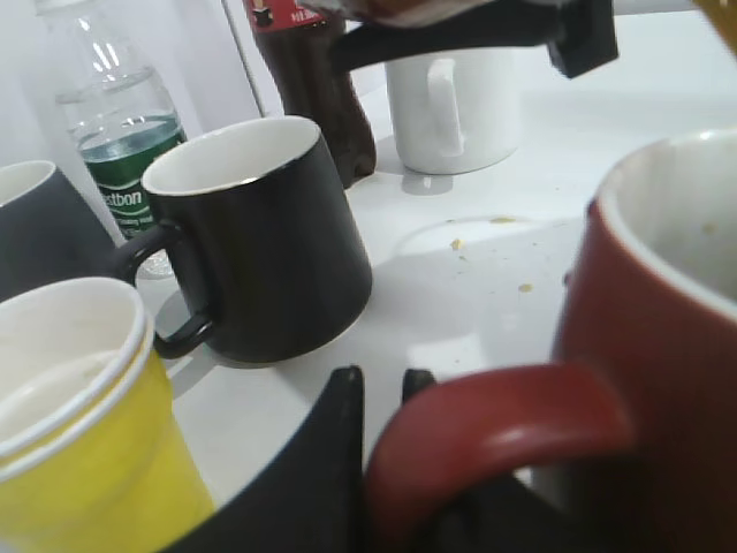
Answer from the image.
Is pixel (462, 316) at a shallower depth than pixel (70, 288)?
Nope.
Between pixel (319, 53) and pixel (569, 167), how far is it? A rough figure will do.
They're about 16 cm apart.
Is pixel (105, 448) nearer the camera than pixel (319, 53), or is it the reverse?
Closer: pixel (105, 448)
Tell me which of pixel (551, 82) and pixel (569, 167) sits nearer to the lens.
Should be pixel (569, 167).
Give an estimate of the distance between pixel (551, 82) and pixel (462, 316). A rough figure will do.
29 cm or so.
